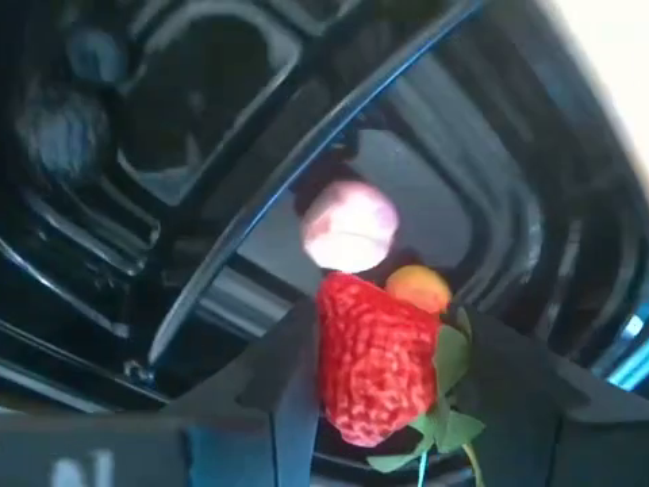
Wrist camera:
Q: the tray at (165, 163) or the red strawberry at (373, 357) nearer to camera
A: the red strawberry
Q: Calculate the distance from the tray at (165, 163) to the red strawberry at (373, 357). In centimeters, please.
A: 9.2 cm
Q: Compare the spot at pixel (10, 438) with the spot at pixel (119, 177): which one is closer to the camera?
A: the spot at pixel (10, 438)
